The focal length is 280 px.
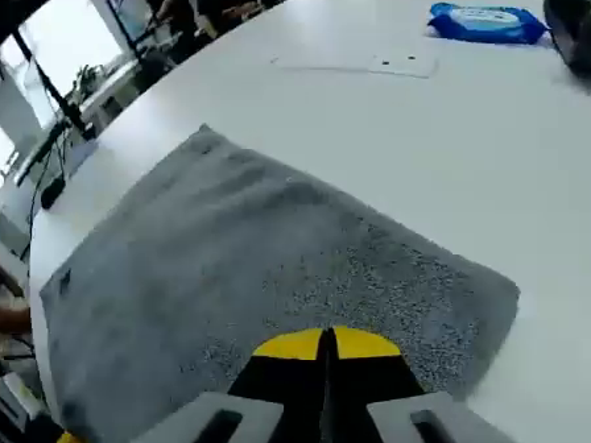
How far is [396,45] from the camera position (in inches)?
11.92

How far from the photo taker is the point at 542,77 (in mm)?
181

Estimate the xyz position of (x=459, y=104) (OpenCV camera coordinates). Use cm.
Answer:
(14.4, -10.2, 20.0)

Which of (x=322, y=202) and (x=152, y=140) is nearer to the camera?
(x=322, y=202)

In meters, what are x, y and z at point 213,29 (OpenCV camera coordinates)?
(-0.640, -1.380, 1.626)

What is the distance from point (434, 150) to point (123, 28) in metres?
2.016

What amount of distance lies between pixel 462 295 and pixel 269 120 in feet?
0.806

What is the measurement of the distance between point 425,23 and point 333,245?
414mm

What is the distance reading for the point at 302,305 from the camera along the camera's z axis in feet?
0.500

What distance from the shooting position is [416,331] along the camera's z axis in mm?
122

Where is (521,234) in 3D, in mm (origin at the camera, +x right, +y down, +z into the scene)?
(132, 10, 124)

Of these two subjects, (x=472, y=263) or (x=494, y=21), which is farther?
(x=494, y=21)

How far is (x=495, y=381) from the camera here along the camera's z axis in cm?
9.1

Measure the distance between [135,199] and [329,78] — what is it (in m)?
0.271

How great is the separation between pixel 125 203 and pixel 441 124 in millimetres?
348

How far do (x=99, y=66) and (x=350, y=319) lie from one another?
3.477 meters

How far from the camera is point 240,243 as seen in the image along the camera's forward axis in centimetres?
19.4

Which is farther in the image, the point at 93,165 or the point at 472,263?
the point at 93,165

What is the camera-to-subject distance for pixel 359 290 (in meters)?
0.146

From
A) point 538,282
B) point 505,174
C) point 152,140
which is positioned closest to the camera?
point 538,282

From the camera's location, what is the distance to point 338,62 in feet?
1.040

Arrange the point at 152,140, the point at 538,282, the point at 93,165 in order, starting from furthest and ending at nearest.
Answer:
the point at 93,165 → the point at 152,140 → the point at 538,282

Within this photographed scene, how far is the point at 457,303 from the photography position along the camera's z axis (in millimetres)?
121
